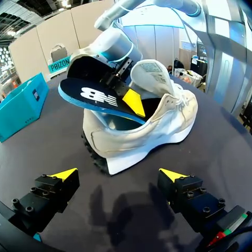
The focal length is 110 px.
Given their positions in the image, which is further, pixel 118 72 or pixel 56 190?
pixel 118 72

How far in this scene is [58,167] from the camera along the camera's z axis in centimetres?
20.2

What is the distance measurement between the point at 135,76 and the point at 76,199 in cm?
24.1

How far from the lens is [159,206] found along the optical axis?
0.139 meters

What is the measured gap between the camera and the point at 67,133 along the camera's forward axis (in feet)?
0.896

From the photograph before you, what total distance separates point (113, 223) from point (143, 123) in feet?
0.542

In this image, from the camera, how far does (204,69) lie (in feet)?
5.593

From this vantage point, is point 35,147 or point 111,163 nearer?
point 111,163

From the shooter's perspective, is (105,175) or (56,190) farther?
(105,175)

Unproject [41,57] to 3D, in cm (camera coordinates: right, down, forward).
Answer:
(-171.7, -145.0, 145.6)

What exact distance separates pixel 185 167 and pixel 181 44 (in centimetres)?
310.8

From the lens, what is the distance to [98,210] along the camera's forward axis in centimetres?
14.1

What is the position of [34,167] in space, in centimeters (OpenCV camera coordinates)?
(-23.6, 10.7, 20.0)

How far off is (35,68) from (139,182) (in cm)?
273.1

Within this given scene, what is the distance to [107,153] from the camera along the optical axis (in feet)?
0.534

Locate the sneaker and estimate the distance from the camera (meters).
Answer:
[146, 132], 0.158 meters

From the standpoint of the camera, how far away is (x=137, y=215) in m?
0.133

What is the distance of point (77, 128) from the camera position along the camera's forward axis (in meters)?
0.285
